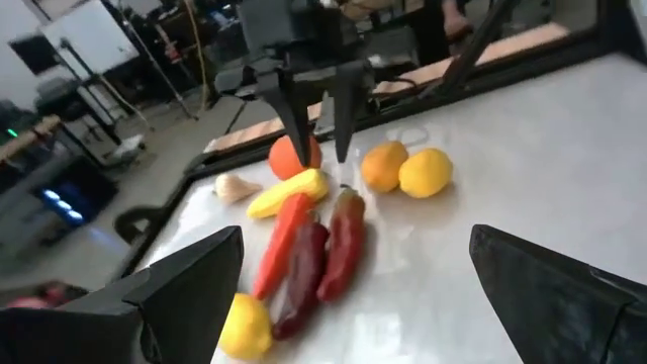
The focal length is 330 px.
(1) In 'from the camera, the orange round fruit near (286, 166) is on the ___ of the yellow lemon near (426, 170)', which option is correct, right or left?
Solution: left
(2) If this image loads line by line from the bottom up, which of the red pepper near (347, 223) or the orange round fruit near (286, 166) appears on screen first?
Solution: the red pepper
(3) With the photo rotated by one half turn, is the yellow long vegetable near (308, 182) to the left or right of the yellow lemon near (426, 170)?
Solution: right
